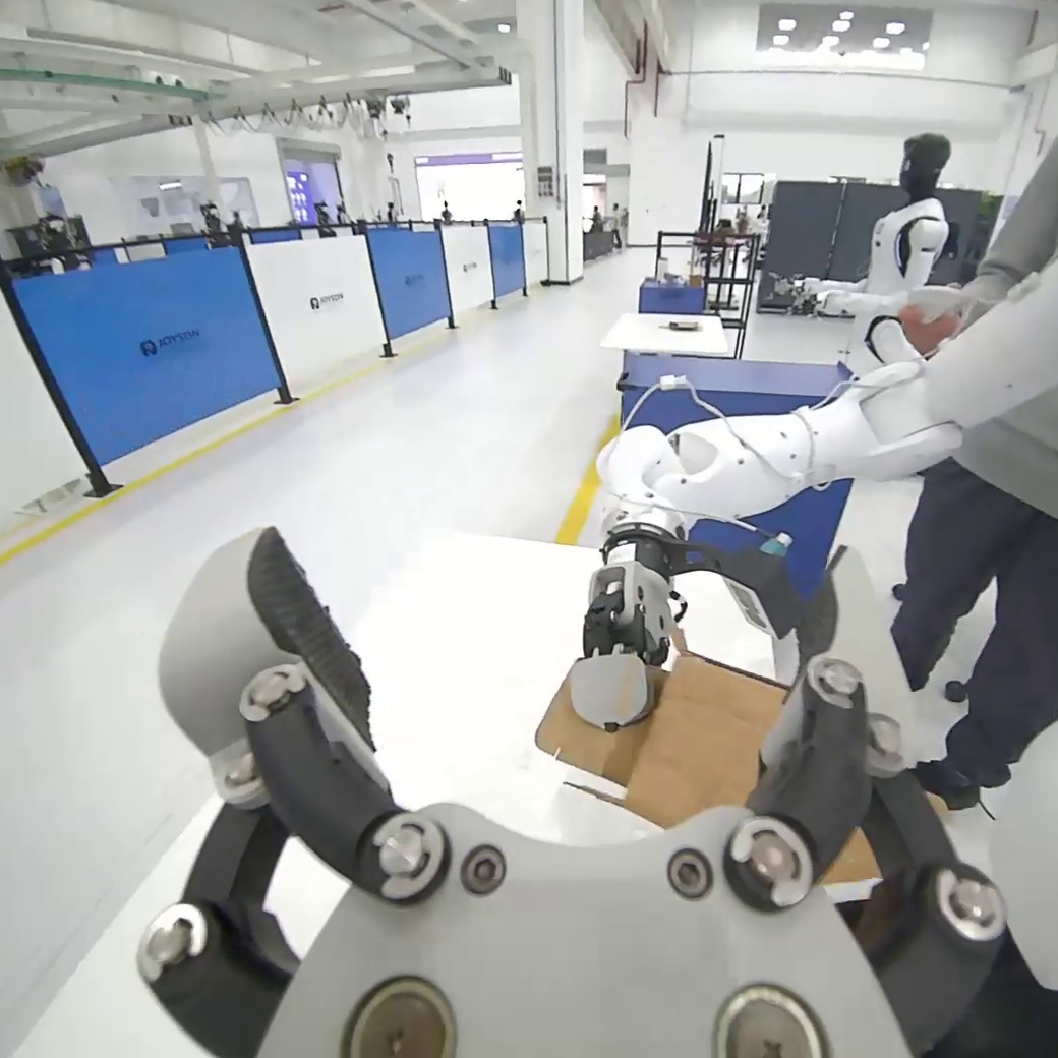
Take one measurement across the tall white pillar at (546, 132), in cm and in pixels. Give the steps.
Actual size ~ 69.9 cm
Edge pixels: (522, 133), (583, 132)
Apparent size = sqrt((583 - 522)**2 + (133 - 132)**2) = 61 px
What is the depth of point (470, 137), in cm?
587.4
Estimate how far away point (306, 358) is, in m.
3.533
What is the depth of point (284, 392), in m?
3.360
